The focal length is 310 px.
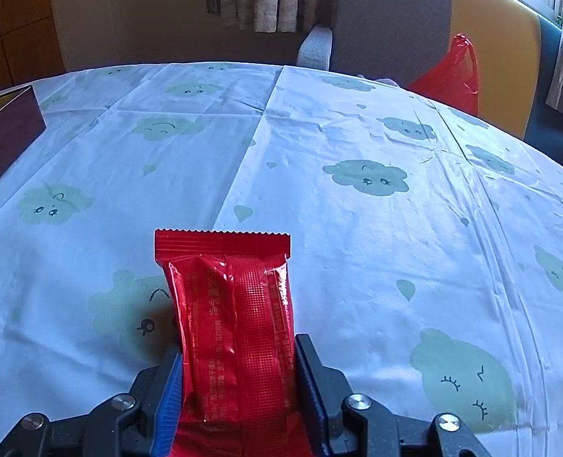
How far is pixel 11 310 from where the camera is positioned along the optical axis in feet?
0.37

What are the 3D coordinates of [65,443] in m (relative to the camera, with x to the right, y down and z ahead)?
(-0.053, 0.053, 0.049)

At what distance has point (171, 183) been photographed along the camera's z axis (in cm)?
19.7

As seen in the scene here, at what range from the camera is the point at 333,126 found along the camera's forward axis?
0.28 metres

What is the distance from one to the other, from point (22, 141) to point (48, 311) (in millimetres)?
216

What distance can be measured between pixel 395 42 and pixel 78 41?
1578 mm

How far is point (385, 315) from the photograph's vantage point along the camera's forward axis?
0.14 m

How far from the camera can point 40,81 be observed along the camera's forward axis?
1.363 feet

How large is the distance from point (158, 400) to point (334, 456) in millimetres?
49

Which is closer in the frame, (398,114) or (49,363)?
(49,363)

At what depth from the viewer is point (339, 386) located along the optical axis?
8.4 cm

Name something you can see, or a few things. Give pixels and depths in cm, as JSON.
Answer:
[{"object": "tabletop", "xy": [398, 236], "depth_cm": 18.1}, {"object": "red packet", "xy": [234, 327], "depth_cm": 11.0}]

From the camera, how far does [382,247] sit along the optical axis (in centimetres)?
17.2

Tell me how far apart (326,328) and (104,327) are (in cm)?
10.0

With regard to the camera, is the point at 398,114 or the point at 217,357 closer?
the point at 217,357

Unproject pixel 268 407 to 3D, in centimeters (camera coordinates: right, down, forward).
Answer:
(-0.3, 6.0, 9.2)

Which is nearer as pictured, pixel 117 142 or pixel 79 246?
pixel 79 246

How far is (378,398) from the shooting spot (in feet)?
0.36
